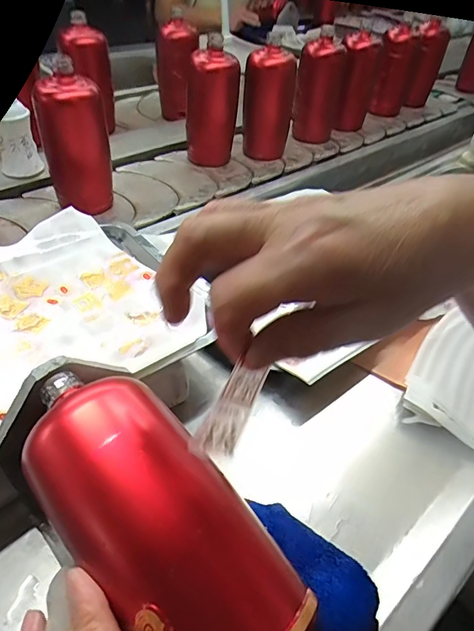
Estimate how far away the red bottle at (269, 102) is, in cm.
76.0
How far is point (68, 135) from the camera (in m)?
0.558
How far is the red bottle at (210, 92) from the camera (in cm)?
73.3
